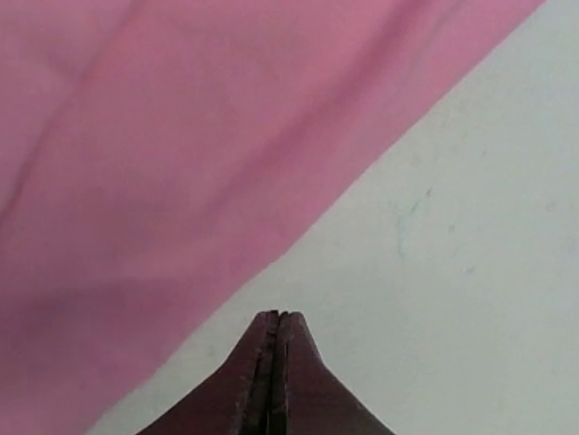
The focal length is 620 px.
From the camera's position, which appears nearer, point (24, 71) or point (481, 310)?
point (24, 71)

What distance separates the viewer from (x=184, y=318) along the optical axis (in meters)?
0.200

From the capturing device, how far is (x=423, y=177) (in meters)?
0.228

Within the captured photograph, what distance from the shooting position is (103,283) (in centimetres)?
18.4

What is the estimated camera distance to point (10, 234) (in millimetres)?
169

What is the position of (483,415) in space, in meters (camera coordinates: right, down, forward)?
(0.091, 0.093, 0.285)

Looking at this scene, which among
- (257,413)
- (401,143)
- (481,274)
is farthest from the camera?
(481,274)

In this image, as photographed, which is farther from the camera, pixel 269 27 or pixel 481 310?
pixel 481 310

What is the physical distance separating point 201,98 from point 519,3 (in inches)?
5.05

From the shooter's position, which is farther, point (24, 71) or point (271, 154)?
point (271, 154)

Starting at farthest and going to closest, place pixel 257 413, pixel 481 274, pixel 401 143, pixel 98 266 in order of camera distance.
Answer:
pixel 481 274 → pixel 401 143 → pixel 98 266 → pixel 257 413

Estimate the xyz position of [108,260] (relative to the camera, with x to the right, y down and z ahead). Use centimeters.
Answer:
(-5.3, 1.2, 18.3)

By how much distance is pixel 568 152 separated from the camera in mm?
262

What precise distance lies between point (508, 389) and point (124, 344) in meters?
0.188

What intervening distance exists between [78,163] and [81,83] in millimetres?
22

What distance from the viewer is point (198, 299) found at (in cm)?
20.0

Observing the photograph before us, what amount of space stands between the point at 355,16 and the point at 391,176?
58mm

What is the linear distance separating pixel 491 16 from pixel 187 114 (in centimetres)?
11.9

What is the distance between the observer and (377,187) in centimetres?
22.0

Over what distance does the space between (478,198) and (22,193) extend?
6.54 inches

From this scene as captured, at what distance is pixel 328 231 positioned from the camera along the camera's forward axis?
215mm

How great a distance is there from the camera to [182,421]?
84mm

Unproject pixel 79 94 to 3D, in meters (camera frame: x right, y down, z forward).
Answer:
(-0.056, -0.033, 0.167)
